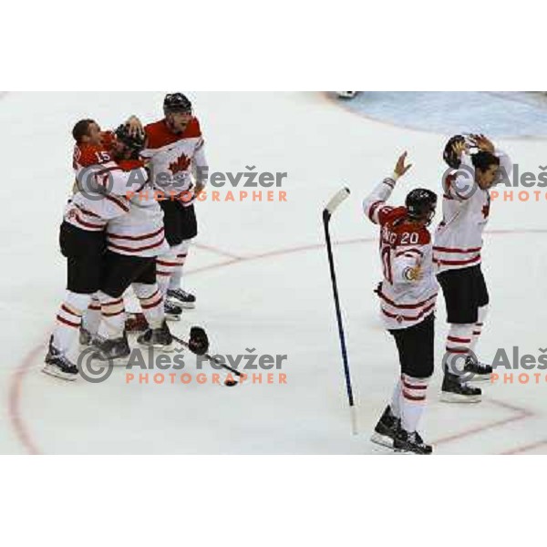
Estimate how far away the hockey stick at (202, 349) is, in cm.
1635.9
